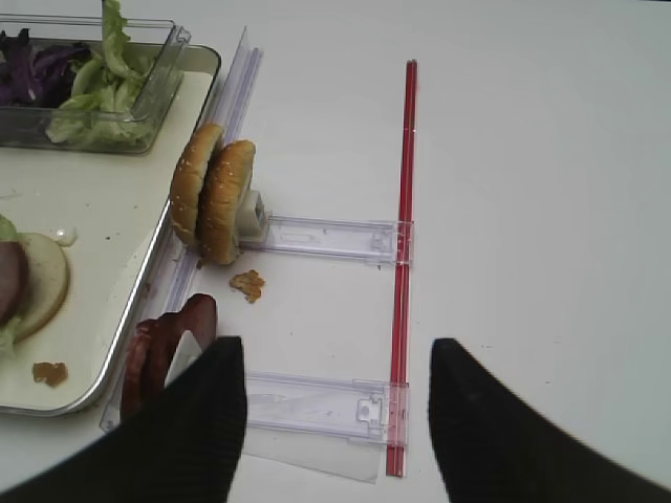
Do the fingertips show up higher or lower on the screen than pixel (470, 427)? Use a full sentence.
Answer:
The fingertips are higher in the photo.
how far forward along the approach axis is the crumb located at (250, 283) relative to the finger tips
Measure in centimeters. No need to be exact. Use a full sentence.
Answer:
The axial distance from the jaws to the crumb located at (250, 283) is 24 cm.
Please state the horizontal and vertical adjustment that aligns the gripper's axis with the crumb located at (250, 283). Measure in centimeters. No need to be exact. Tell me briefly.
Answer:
Move the gripper 6 cm left and 10 cm down.
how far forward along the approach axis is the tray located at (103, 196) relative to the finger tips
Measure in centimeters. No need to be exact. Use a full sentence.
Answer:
The axial distance from the jaws to the tray located at (103, 196) is 31 cm.
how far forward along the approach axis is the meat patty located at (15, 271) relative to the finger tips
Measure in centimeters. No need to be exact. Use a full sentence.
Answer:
The axial distance from the jaws to the meat patty located at (15, 271) is 21 cm.
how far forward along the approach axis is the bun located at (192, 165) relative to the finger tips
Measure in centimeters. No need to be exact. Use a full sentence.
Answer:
The axial distance from the jaws to the bun located at (192, 165) is 22 cm.
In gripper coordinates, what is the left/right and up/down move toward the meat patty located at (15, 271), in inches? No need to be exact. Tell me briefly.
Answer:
Shift 8 in left and 3 in down.
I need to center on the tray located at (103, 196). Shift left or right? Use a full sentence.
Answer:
The side of the gripper that the tray located at (103, 196) is on is the left.
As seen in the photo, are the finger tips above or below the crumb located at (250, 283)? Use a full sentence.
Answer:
In the photo, the finger tips are below the crumb located at (250, 283).
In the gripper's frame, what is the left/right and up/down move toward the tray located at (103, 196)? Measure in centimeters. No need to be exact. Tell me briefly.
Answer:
It's 19 cm left and 5 cm down.
